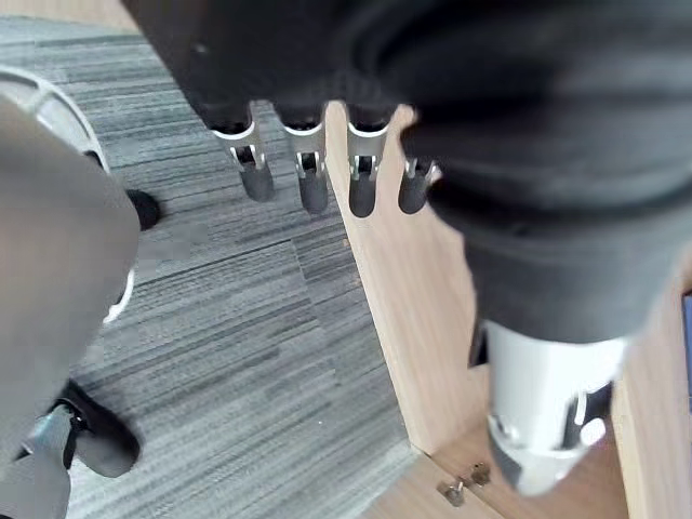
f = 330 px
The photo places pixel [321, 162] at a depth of 14.1 centimeters.
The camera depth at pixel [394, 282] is 66.5 centimeters.
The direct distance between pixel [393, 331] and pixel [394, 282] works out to 9.9 centimeters.
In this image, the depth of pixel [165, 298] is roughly 53.5 centimeters.
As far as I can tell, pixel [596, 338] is 4.7 centimeters from the camera.
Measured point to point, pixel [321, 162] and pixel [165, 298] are 50.0 centimeters apart.
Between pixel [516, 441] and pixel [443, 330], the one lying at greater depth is pixel [443, 330].
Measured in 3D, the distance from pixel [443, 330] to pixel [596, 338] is 69.6 centimeters.
